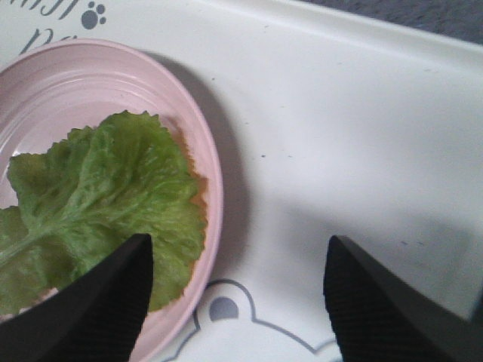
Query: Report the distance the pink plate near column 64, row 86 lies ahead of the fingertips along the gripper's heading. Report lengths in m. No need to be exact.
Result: The pink plate near column 64, row 86 is 0.16m ahead.
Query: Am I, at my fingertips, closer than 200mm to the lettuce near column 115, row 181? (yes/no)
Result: yes
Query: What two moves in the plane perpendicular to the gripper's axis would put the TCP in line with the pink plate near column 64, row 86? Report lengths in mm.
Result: Go 118mm to the left and 32mm up.
